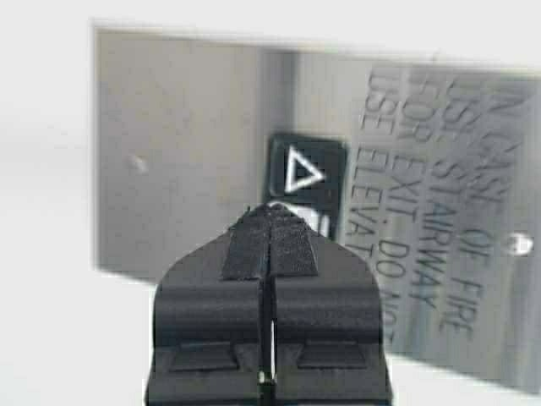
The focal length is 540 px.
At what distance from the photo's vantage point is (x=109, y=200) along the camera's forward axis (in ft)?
0.941

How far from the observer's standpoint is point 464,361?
0.235m

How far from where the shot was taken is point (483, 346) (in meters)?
0.229

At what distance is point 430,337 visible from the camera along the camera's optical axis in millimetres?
238

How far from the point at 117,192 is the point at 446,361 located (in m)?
0.183

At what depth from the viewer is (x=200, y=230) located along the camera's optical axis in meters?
0.269

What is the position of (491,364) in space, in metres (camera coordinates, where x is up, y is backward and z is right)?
(-0.075, -0.231, 0.085)

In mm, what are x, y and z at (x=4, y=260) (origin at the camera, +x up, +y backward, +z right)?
(-42, -318, -171)

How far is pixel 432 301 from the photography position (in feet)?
0.769

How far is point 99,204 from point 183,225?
0.172 ft

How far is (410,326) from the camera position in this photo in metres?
0.241

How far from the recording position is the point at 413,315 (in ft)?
0.784

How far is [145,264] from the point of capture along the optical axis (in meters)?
0.287

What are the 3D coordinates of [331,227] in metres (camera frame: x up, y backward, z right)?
(-0.017, -0.245, 0.017)

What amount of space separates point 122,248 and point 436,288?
0.164 m

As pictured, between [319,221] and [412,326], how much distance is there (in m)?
0.062
